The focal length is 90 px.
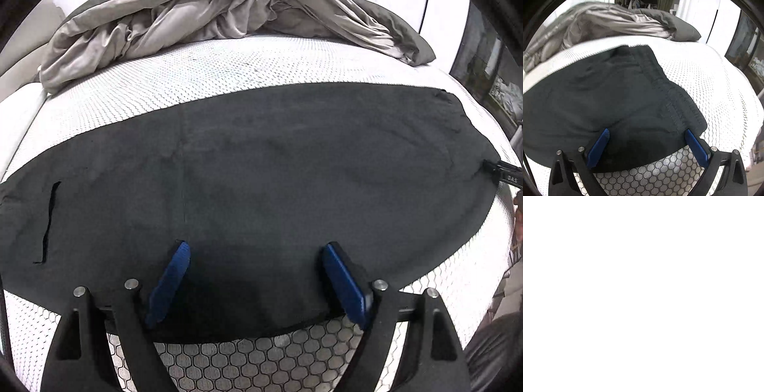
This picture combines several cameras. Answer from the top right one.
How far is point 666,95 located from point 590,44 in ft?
2.078

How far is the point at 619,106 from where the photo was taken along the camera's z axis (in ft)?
0.400

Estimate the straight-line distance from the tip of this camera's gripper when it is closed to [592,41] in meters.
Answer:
0.735

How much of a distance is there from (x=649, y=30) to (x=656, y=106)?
25.98 inches

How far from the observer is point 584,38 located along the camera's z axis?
0.494m

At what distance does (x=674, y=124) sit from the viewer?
4.54 inches

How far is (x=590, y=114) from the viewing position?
11.0 cm

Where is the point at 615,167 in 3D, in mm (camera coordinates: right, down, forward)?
(-36, 74, 84)

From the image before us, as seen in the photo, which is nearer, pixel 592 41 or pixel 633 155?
pixel 633 155

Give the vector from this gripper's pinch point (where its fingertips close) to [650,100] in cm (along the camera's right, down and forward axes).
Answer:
(0.4, -4.0, 0.2)

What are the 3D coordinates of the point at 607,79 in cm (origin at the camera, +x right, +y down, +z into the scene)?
(-6.9, -4.3, 15.0)

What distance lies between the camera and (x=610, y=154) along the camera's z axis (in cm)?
9.0

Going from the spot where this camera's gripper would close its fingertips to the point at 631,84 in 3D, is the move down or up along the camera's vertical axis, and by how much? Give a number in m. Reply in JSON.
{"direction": "up", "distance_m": 0.066}

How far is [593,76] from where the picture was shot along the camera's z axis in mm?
151

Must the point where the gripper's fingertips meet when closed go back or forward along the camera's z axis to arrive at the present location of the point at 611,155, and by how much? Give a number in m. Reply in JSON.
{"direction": "back", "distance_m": 0.040}

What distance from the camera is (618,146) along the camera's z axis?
9.5 cm

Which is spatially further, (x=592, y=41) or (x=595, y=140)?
(x=592, y=41)

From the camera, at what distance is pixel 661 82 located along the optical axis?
15.5 centimetres

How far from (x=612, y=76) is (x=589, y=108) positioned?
6.9 centimetres

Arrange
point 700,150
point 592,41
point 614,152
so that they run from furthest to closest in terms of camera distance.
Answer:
point 592,41
point 614,152
point 700,150

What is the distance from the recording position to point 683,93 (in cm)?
14.8

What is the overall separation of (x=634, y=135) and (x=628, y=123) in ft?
0.053

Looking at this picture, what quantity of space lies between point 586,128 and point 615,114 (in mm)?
45

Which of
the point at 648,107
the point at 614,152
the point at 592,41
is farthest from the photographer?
the point at 592,41

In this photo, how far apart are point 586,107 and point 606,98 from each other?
3.4 centimetres

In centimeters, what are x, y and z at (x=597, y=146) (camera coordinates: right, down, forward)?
(-4.4, 3.8, 6.8)
